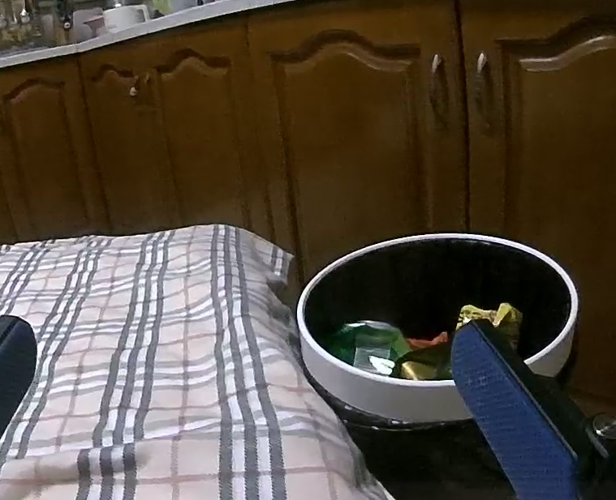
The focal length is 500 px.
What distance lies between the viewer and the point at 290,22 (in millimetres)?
826

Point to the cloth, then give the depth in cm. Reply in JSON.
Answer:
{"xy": [148, 390], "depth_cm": 31.6}

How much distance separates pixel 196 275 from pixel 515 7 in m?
0.52

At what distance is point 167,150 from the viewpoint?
4.171 ft

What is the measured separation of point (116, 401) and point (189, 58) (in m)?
0.95

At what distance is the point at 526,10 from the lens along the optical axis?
21.75 inches

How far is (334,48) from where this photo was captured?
78.4 cm

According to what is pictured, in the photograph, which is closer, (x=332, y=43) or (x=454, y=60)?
(x=454, y=60)

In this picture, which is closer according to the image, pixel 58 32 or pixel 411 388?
pixel 411 388

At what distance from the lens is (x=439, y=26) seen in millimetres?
645

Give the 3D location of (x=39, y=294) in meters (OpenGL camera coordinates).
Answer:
(-0.262, -0.051, -0.444)

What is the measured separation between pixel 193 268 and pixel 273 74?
560 mm

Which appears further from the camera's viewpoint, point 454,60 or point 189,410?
point 454,60

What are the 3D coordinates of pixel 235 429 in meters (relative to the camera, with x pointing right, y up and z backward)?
(-0.037, -0.099, -0.260)

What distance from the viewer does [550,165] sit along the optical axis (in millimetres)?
624

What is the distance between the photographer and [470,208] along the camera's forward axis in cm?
73.6

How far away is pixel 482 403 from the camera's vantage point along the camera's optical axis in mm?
105

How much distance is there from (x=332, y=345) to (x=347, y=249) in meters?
0.57
